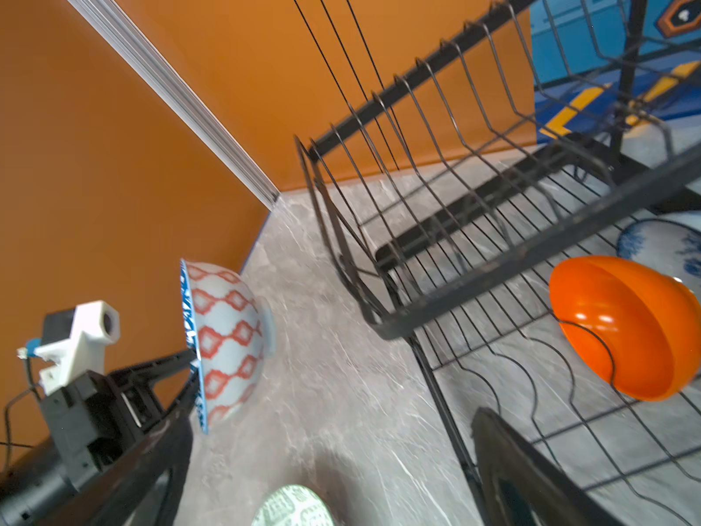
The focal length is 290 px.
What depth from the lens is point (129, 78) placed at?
53.7 centimetres

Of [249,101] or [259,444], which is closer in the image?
[259,444]

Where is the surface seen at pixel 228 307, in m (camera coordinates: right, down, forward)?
(-0.077, 0.026, 0.180)

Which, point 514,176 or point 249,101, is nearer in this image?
point 514,176

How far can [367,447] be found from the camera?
362mm

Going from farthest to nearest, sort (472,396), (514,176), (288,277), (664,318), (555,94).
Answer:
(288,277), (555,94), (514,176), (472,396), (664,318)

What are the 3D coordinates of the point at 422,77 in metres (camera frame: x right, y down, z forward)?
(0.064, -0.156, 0.266)

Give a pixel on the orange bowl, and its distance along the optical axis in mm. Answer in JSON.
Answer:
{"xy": [626, 327], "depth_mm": 269}

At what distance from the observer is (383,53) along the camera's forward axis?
0.441 metres

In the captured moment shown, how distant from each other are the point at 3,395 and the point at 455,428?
602 millimetres

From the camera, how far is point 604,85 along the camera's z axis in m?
0.403

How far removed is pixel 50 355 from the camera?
0.729 feet

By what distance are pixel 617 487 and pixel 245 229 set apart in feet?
2.448

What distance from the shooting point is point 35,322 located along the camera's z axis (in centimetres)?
41.9

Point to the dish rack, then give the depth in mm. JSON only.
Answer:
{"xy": [512, 268], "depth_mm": 139}

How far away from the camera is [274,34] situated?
462 mm

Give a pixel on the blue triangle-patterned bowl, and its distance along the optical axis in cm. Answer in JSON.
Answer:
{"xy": [230, 337], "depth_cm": 17.5}

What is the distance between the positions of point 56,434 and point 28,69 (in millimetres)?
553

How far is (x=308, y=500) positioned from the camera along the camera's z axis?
0.333 meters

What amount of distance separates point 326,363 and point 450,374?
17.8 cm
